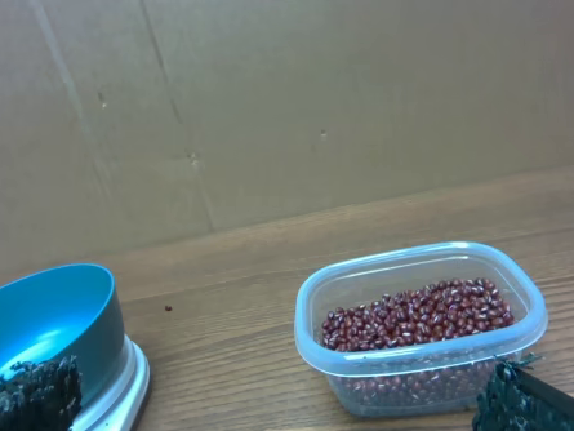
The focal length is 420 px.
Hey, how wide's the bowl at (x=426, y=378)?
152 mm.

